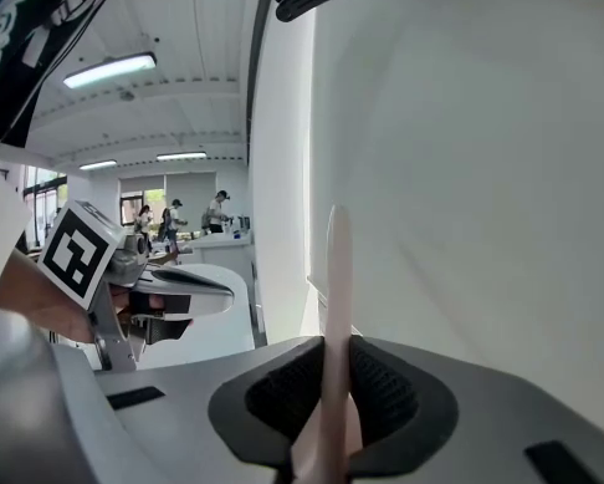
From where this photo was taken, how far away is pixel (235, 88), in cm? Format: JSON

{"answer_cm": 228.3}

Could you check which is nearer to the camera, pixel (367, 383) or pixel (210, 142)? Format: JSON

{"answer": "pixel (367, 383)"}

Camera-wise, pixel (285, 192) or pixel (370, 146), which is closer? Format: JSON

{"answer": "pixel (370, 146)"}

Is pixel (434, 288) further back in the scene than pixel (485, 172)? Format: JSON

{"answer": true}

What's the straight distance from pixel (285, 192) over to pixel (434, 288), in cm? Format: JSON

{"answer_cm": 53.8}

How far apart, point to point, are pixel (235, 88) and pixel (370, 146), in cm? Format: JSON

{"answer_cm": 308.2}

